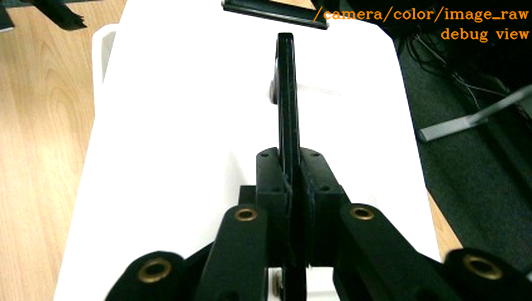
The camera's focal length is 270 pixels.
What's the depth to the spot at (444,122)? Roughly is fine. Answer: approx. 141 cm
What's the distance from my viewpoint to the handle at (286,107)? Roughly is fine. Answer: approx. 11 cm
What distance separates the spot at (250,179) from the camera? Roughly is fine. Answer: approx. 17 cm
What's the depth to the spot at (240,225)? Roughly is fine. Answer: approx. 7 cm
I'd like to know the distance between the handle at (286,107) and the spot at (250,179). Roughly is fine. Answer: approx. 7 cm
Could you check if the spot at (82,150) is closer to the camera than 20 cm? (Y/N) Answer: N
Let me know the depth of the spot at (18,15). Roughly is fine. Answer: approx. 39 cm
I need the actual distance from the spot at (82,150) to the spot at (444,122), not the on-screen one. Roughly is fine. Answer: approx. 158 cm
